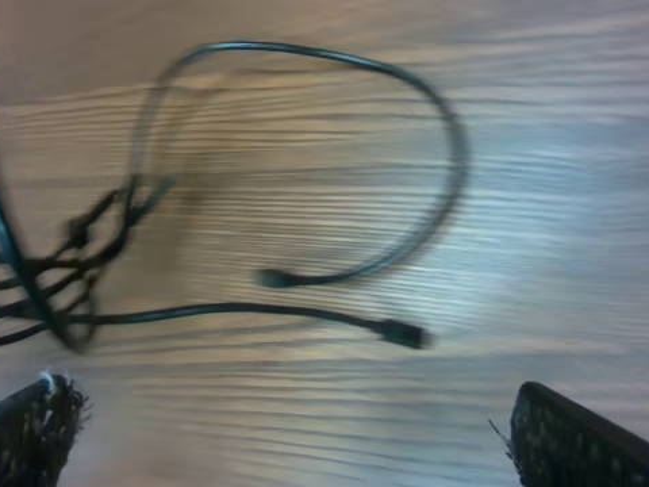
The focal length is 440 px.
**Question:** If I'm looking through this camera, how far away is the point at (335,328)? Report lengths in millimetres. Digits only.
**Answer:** 258

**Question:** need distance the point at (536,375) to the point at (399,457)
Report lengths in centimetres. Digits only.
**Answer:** 8.3

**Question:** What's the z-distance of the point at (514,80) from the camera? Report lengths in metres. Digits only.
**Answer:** 0.239

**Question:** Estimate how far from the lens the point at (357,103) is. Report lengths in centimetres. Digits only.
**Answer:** 26.8

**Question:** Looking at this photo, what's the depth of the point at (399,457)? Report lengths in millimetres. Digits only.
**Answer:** 238

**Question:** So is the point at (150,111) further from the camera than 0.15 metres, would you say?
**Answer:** Yes

